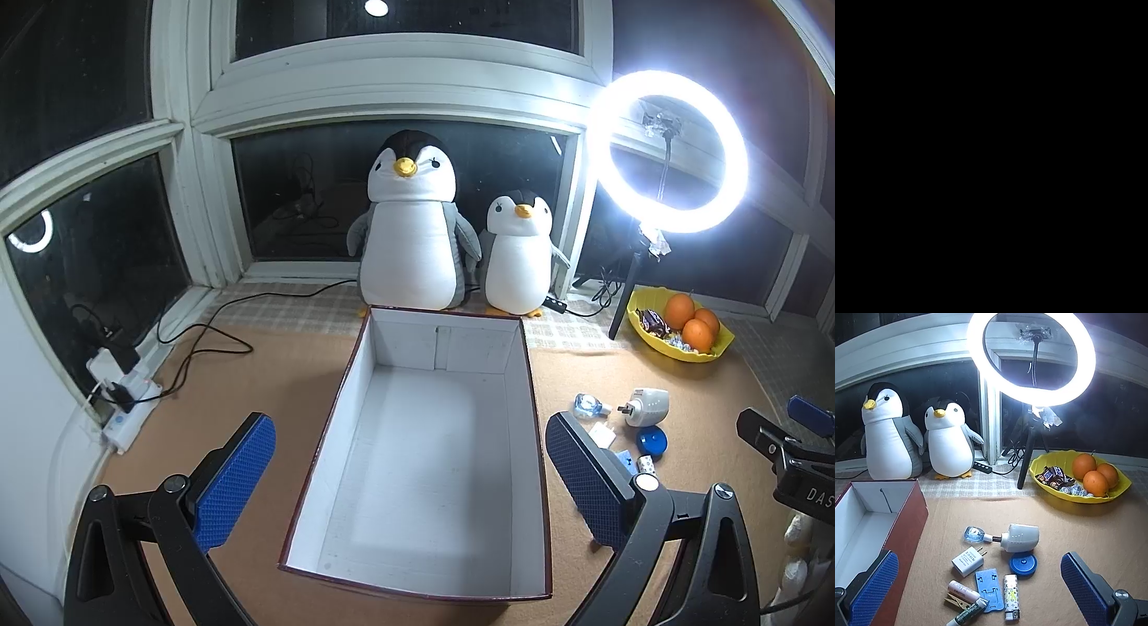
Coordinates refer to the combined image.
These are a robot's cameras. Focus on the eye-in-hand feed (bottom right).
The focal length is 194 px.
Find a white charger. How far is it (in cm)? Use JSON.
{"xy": [967, 562], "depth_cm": 32.2}
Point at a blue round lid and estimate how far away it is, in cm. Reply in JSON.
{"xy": [1023, 564], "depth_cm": 32.4}
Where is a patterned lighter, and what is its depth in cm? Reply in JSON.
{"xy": [1011, 596], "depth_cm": 28.0}
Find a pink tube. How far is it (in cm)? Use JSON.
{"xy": [963, 590], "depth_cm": 28.5}
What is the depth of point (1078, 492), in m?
0.434
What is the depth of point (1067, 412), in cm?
51.8
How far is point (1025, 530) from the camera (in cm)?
32.7
